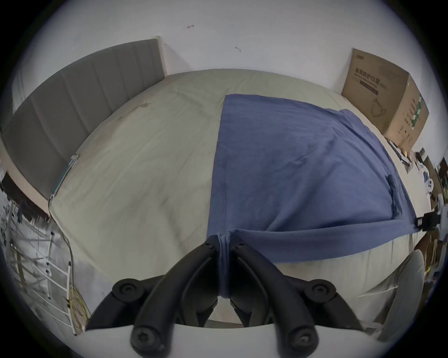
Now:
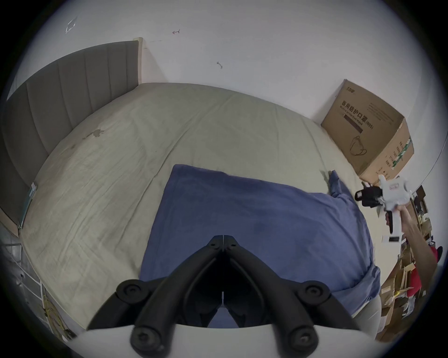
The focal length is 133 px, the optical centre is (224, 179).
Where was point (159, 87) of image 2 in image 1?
[187, 74]
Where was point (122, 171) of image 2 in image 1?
[183, 116]
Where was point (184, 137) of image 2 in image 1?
[229, 95]
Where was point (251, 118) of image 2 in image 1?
[279, 85]
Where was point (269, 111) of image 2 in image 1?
[292, 81]
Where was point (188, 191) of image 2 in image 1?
[247, 120]
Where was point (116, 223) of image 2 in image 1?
[185, 144]
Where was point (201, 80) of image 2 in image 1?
[224, 64]
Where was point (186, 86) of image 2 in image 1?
[212, 70]
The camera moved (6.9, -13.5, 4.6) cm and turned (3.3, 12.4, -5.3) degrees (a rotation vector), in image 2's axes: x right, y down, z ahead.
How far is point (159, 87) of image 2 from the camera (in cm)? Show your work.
Match in image 1: (187, 74)
Lens distortion: too large to triangulate
Depth ≈ 61.6 cm
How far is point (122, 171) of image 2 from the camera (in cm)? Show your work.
Match in image 1: (183, 116)
Lens distortion: too large to triangulate
Depth ≈ 23.3 cm
